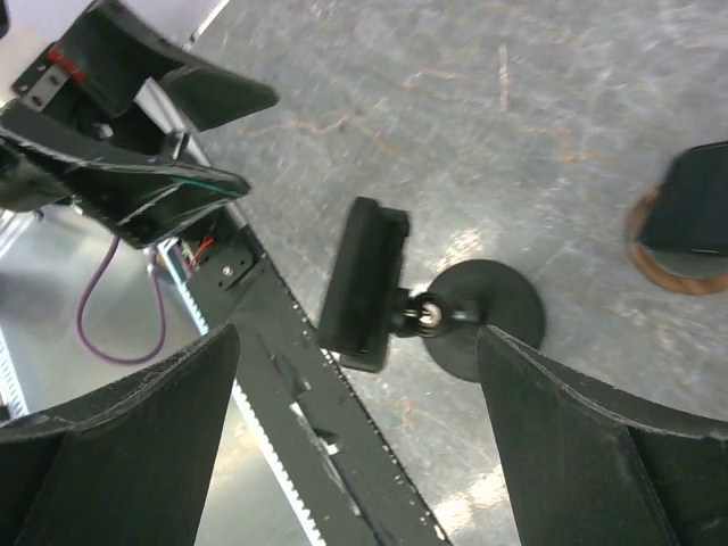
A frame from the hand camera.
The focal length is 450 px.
Query: lateral delta fingertips to the phone @ (364, 284)
Tell me briefly.
Result: Around 0.3 cm right.
Query: What depth does the camera see the phone @ (364, 284) at? Tell me briefly.
Result: 20.9 cm, roughly.
